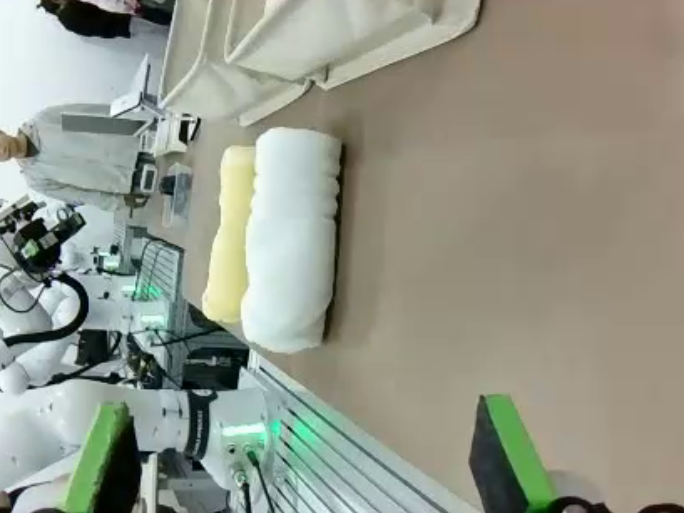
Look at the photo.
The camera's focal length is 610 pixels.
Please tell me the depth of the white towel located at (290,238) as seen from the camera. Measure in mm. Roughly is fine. 546 millimetres.
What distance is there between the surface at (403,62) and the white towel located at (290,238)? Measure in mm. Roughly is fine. 186 millimetres.
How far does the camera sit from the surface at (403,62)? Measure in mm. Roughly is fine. 505 millimetres.
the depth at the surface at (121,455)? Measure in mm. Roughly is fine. 116 millimetres.
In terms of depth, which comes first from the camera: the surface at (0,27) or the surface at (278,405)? The surface at (278,405).
